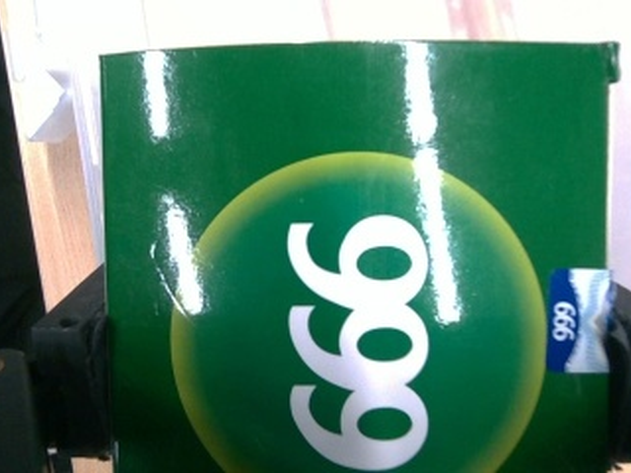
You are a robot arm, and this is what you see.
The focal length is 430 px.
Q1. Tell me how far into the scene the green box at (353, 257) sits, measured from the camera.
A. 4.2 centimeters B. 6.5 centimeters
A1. B. 6.5 centimeters

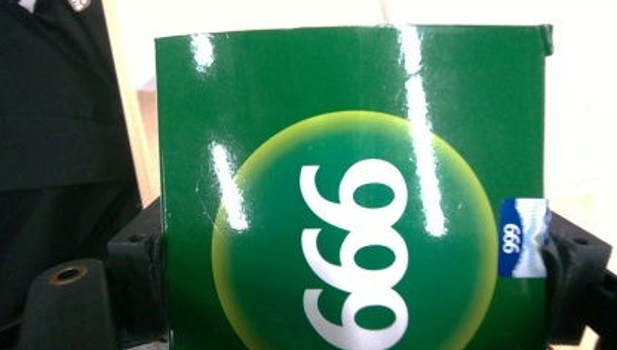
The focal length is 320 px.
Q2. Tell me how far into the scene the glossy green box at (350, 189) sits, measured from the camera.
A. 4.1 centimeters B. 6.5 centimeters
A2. B. 6.5 centimeters

